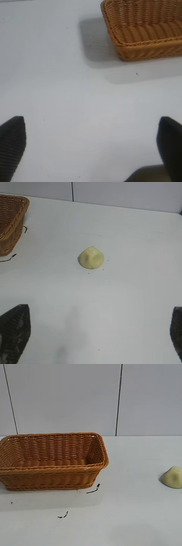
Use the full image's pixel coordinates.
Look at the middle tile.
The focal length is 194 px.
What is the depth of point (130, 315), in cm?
39.2
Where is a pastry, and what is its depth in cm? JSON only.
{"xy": [91, 257], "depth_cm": 45.7}
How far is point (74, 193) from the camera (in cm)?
68.3
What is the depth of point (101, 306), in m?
0.402
